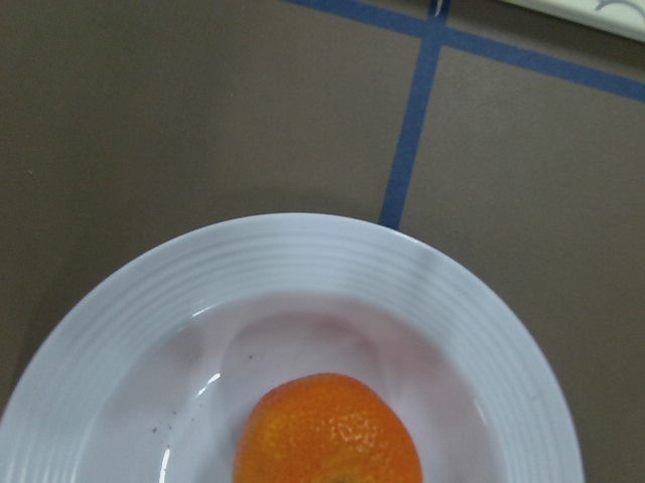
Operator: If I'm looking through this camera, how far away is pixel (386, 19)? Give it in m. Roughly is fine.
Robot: 0.23 metres.
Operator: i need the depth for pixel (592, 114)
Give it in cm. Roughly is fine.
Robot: 23 centimetres.
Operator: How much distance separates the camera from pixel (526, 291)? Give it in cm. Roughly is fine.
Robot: 22 centimetres.
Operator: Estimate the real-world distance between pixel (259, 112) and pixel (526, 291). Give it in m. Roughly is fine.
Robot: 0.15 metres.
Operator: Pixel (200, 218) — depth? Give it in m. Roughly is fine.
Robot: 0.21 metres.
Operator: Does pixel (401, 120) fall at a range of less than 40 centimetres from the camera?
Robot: Yes.
